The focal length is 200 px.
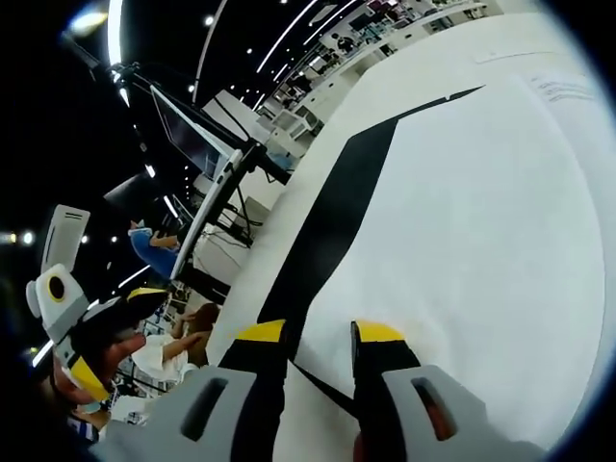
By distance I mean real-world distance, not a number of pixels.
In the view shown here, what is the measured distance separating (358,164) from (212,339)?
15.42 inches

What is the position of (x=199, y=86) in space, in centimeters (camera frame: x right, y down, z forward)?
(-239.7, -309.3, 284.3)

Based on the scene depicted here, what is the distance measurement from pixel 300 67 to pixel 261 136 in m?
2.340

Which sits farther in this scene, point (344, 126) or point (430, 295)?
point (344, 126)

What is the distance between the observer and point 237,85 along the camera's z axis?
3.926 meters

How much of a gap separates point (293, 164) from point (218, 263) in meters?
2.774

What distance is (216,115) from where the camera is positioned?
350.8 cm

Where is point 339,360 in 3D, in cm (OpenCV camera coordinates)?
(1.5, 8.1, 11.3)

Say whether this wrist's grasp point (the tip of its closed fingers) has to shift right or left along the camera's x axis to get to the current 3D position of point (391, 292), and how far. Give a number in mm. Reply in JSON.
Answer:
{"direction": "right", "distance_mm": 42}

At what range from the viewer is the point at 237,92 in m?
4.062

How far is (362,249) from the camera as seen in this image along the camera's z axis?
0.516ft

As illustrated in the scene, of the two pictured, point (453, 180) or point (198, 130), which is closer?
point (453, 180)

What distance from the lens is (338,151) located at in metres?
0.324

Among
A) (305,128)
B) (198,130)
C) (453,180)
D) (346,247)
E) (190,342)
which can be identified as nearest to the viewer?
(453,180)

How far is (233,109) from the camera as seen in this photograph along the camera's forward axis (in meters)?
3.670

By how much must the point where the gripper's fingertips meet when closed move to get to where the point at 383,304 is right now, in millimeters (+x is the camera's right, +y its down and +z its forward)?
(37, -20, -11)

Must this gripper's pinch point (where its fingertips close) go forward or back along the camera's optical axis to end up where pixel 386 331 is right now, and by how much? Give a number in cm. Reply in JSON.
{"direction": "back", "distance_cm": 3.4}

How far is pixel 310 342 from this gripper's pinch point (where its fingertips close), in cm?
2.8

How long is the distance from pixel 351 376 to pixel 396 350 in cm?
4.3

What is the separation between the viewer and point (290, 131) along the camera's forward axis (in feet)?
9.608

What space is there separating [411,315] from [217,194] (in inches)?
13.35

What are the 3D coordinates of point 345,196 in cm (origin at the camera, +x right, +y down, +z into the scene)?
(3.3, -4.4, 22.6)

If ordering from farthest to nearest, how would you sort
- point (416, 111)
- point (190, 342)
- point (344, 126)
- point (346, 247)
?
1. point (190, 342)
2. point (344, 126)
3. point (416, 111)
4. point (346, 247)

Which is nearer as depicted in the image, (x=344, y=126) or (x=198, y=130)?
(x=198, y=130)

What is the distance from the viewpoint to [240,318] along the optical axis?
0.887ft

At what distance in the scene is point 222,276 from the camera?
1.540 m

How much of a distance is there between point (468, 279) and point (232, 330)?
0.302 m
